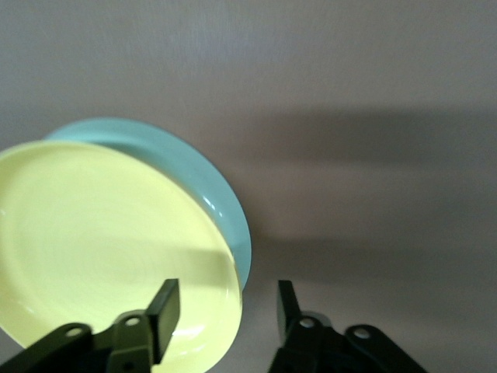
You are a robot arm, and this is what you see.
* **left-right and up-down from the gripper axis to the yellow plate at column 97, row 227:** left: 9.1cm, then up: 2.9cm
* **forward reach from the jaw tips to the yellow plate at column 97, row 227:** 3.9cm
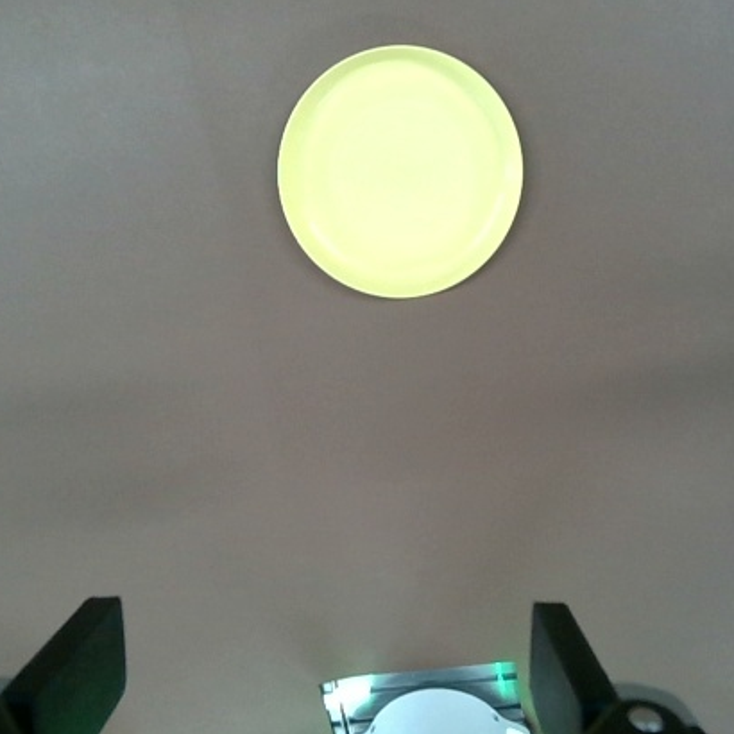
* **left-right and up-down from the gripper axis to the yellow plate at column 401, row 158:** right: 3.1cm, then up: 17.7cm
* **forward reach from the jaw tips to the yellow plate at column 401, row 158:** 39.0cm
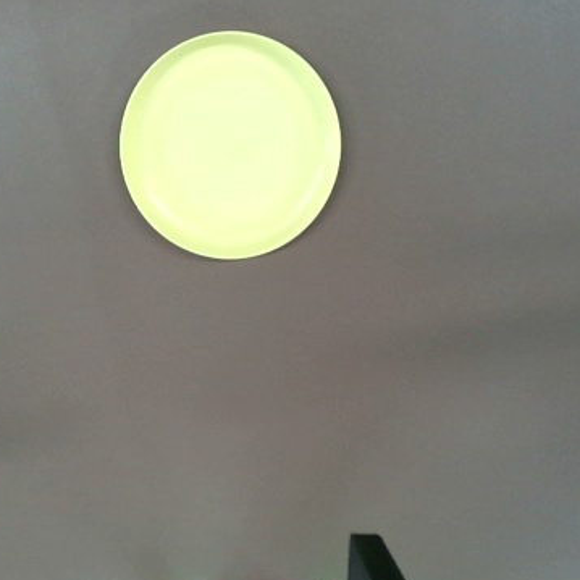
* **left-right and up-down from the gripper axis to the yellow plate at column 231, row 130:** right: 3.1cm, then up: 17.9cm
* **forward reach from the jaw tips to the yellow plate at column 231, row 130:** 38.9cm
